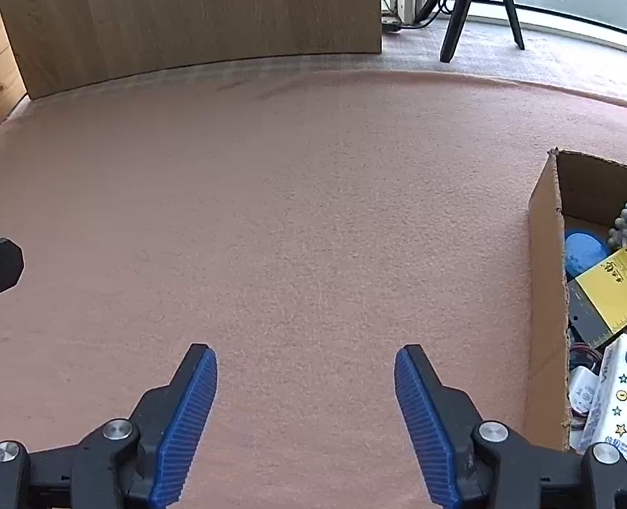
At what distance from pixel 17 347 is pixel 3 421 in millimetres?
66

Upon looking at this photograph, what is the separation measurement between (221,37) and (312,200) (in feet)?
0.935

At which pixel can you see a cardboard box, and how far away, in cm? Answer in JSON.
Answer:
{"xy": [542, 267], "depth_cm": 23.8}

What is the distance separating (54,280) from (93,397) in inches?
4.77

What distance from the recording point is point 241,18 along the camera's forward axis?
424 millimetres

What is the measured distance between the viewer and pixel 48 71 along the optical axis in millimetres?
467

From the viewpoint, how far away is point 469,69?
0.423 metres

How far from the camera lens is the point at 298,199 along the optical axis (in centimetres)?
32.2

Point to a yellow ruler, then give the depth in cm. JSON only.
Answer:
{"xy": [623, 286], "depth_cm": 22.0}

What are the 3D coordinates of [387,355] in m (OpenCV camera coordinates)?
(0.047, 0.064, 0.245)

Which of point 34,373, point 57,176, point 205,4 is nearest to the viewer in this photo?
point 34,373

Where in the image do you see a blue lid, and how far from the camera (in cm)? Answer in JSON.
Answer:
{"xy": [583, 248], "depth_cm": 24.6}

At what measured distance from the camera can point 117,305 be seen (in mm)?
280

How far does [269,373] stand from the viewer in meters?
0.245

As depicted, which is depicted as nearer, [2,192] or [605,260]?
[605,260]

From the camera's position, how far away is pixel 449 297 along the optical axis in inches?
10.36

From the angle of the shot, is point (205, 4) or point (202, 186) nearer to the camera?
point (202, 186)

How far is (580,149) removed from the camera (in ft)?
1.093

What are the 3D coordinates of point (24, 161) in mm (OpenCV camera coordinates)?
(-367, -117, 403)

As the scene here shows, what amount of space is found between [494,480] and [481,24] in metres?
0.625

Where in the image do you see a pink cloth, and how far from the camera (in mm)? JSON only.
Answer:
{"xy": [275, 214], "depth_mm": 315}
